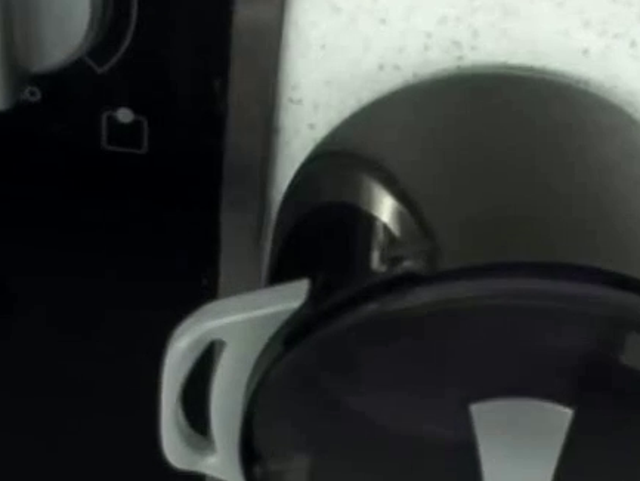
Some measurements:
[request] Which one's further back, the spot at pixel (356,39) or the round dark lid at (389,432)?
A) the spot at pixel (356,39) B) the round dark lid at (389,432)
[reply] A) the spot at pixel (356,39)
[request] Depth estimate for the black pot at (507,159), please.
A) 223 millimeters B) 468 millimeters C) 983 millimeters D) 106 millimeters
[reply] A) 223 millimeters
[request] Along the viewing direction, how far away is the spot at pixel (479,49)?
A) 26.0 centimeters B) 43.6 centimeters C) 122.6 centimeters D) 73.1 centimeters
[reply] A) 26.0 centimeters
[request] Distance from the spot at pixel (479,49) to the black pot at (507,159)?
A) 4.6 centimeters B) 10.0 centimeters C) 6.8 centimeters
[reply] A) 4.6 centimeters
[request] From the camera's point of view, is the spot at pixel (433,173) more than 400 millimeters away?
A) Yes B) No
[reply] B) No
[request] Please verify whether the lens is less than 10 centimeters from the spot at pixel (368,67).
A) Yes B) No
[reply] B) No
